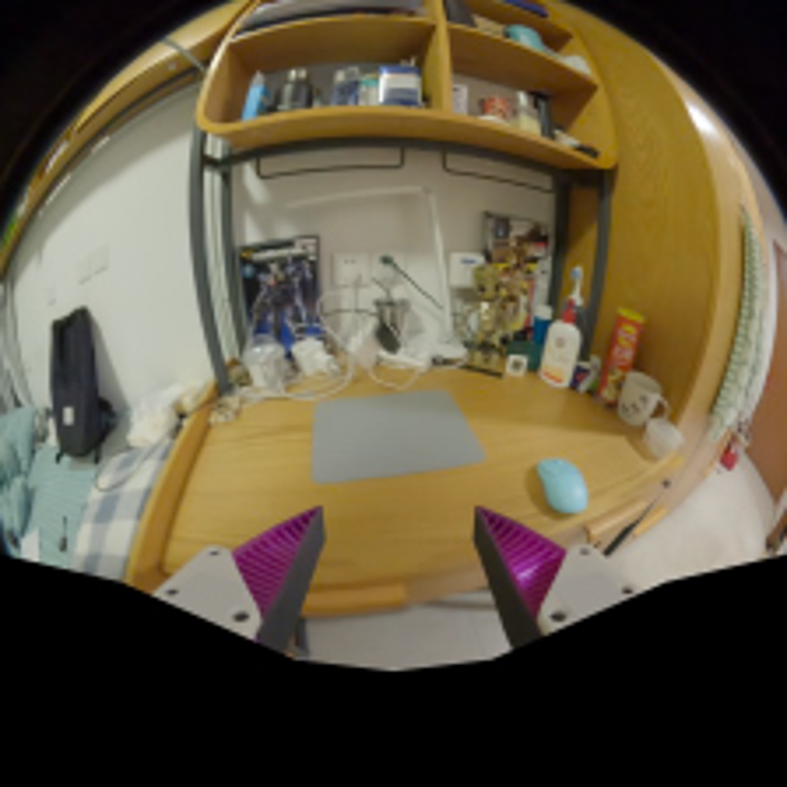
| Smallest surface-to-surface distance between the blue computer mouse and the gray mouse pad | 9.2 centimeters |
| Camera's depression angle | 33 degrees |
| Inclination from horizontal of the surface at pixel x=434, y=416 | 0 degrees |
